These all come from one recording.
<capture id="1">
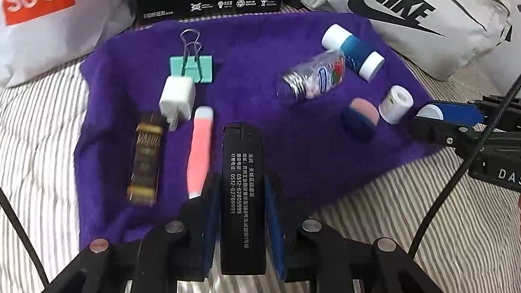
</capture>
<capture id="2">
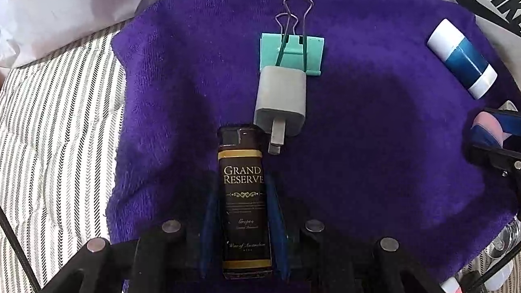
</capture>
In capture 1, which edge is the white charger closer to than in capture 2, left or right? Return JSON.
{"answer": "left"}

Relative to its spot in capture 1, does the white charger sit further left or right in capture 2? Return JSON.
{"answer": "right"}

